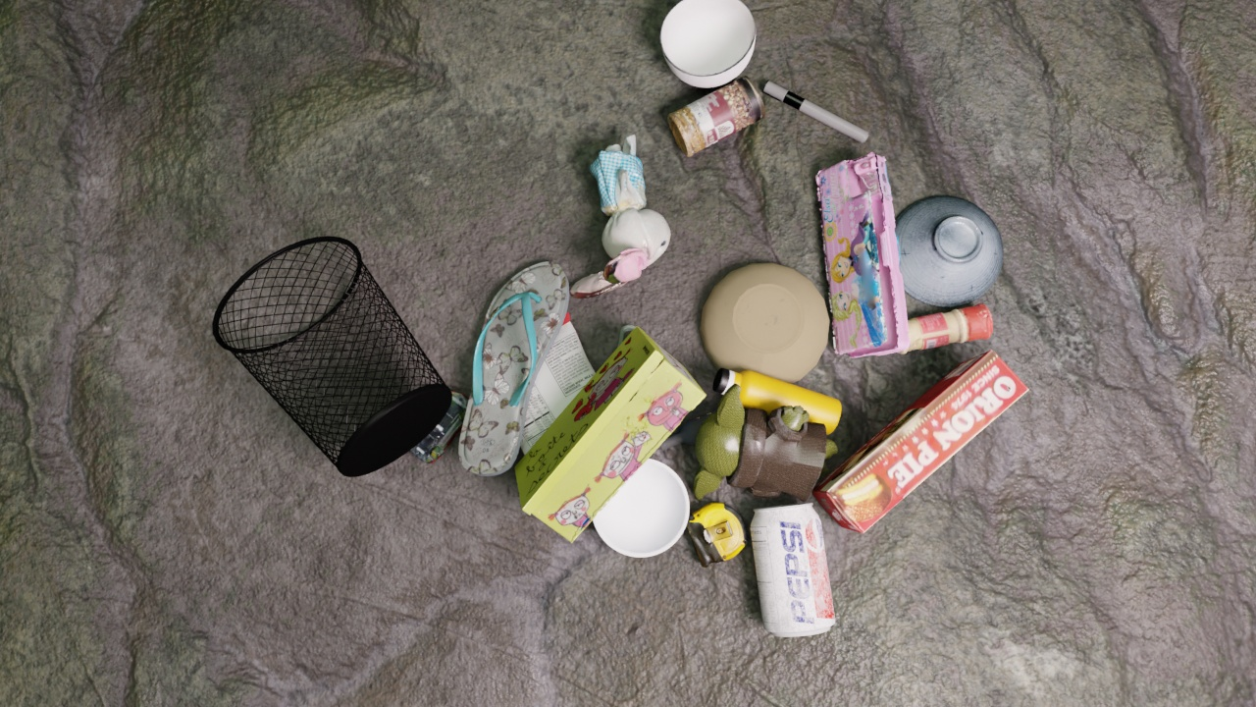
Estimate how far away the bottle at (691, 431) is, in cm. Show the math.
Opposite edges: (660, 448), (715, 413)
Physical size ≈ 7.5 cm
Size in pixels = √((715 - 660)² + (448 - 413)²) = 65 px
Focal length ≈ 900 px
Distance = focal length × physical size / size in pixels = 900 × 7.5 / 65 = 103.8 cm
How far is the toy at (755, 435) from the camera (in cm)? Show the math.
Opposite edges: (694, 445), (836, 446)
Physical size ≈ 15.7 cm
Size in pixels = √((836 - 694)² + (446 - 445)²) = 142 px
Distance = focal length × physical size / size in pixels = 900 × 15.7 / 142 = 99.5 cm
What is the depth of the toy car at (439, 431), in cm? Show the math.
Opposite edges: (465, 397), (420, 460)
Physical size ≈ 9.2 cm
Size in pixels = √((465 - 420)² + (460 - 397)²) = 77 px
Distance = focal length × physical size / size in pixels = 900 × 9.2 / 77 = 107.5 cm
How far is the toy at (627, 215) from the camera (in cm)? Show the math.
Opposite edges: (635, 135), (609, 292)
Physical size ≈ 18.9 cm
Size in pixels = √((635 - 609)² + (292 - 135)²) = 159 px
Distance = focal length × physical size / size in pixels = 900 × 18.9 / 159 = 107.0 cm
